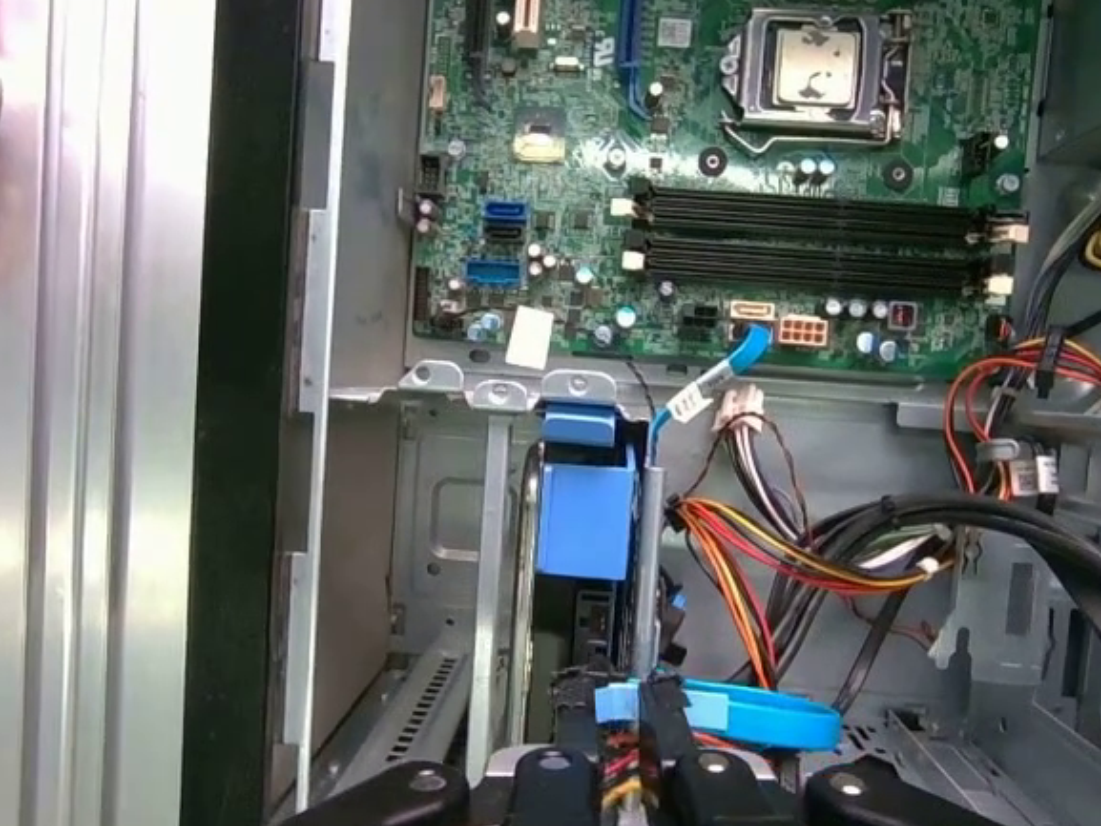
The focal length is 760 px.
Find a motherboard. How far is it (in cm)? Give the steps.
Location: (682, 149)
Opposite edges: (423, 135), (1025, 169)
Span in the image = √((1025 - 423)² + (169 - 135)²) = 603 px
True span ≈ 24.7 cm
Distance = focal length × true span / span in the image = 760 × 24.7 / 603 = 31.1 cm
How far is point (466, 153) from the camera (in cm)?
31.4
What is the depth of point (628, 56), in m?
0.30
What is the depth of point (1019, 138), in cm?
30.3
